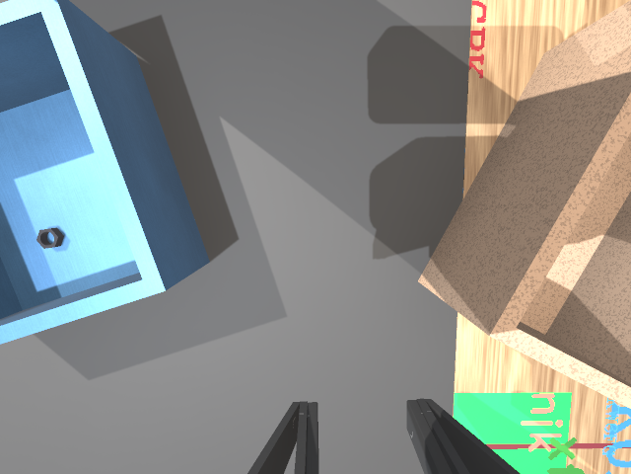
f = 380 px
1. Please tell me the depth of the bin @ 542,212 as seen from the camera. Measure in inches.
5.0 inches.
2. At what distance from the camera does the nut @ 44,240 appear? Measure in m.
0.192 metres.
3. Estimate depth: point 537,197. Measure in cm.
13.4 centimetres.
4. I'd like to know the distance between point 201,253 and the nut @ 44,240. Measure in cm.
8.1 centimetres.
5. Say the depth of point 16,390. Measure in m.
0.205 metres.
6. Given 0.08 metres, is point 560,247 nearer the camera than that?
No.
